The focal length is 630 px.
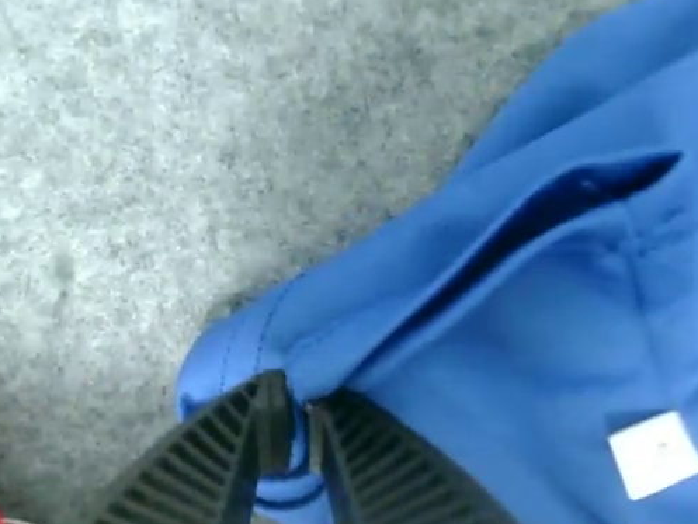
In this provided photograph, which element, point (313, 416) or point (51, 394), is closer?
point (313, 416)

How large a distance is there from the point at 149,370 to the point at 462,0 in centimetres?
11.3

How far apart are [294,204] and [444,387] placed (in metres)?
0.054

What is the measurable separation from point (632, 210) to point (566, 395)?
0.142 feet

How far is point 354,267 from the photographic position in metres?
0.132

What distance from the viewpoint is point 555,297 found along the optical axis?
0.141m

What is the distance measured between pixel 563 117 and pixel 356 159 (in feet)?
0.149

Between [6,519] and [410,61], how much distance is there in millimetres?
153

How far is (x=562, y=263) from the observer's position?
5.53 inches

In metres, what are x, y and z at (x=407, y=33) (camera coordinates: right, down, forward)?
(0.013, -0.051, 0.143)

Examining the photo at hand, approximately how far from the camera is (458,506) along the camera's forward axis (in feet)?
0.295

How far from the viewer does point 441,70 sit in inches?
5.70

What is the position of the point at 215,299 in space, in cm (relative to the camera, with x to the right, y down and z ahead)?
(-3.2, 0.9, 15.3)

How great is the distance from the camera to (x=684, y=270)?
5.45 inches

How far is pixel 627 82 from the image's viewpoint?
0.442 feet

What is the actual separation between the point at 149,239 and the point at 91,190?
0.056ft

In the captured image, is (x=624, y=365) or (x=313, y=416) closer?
(x=313, y=416)

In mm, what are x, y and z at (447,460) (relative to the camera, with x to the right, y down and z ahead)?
(16, 31, 100)

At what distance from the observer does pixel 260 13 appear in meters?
0.141

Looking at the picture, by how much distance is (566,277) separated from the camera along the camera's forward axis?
14.1 centimetres

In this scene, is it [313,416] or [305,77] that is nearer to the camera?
[313,416]
